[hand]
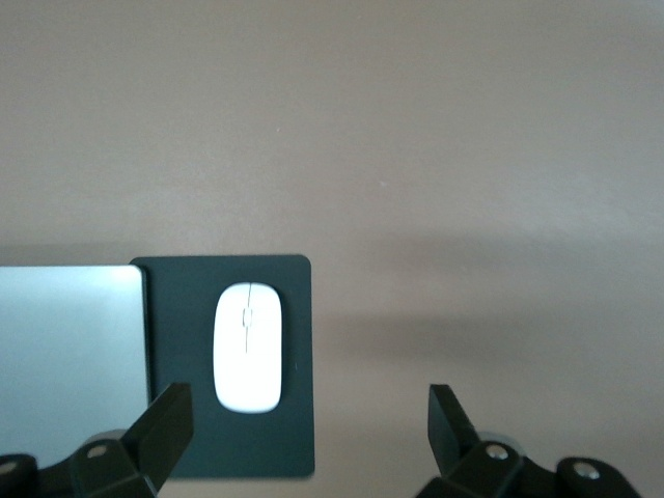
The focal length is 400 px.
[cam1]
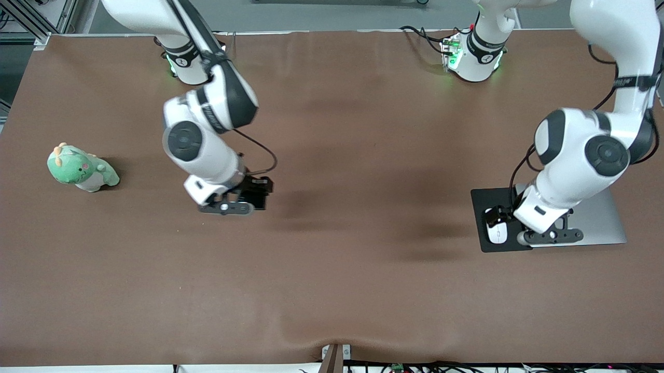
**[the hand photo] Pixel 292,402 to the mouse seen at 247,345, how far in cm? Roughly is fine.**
7

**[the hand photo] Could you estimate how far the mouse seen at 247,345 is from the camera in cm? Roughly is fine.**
34

